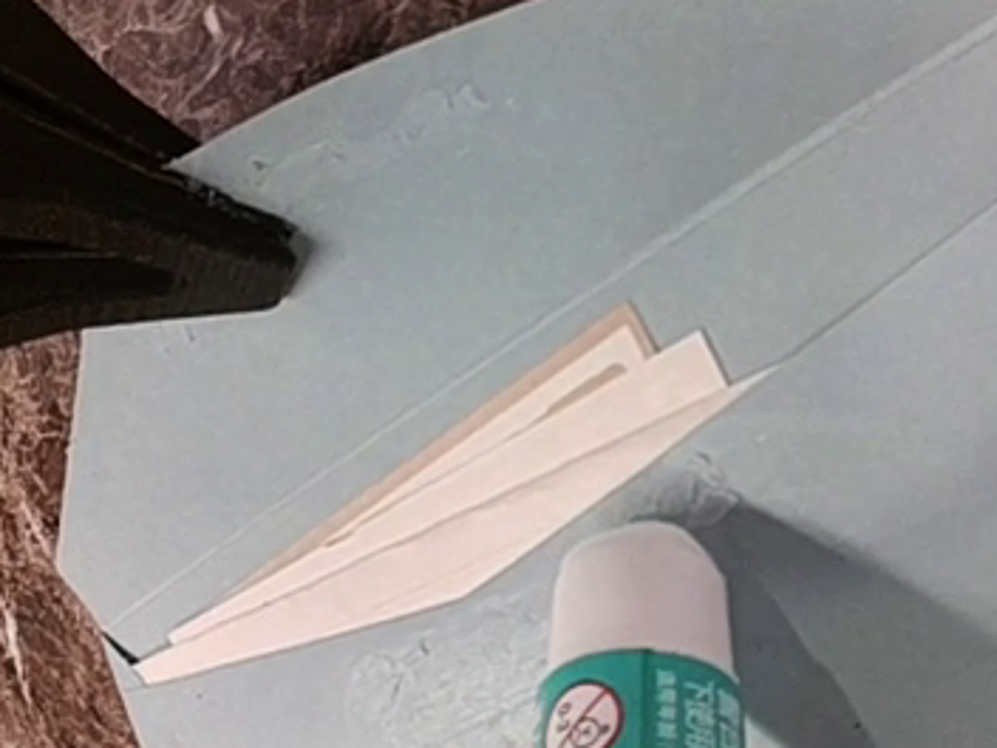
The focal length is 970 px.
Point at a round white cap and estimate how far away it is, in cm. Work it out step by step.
Location: (638, 585)
Edge pixels: (555, 592), (725, 600)
Apparent size = √((725 - 555)² + (600 - 592)²) = 170 px
Actual size ≈ 2.0 cm
Depth = focal length · actual size / apparent size = 970 · 2.0 / 170 = 11.4 cm
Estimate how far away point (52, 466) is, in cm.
20.0
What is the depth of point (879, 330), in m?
0.110
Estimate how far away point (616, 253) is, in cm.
12.3
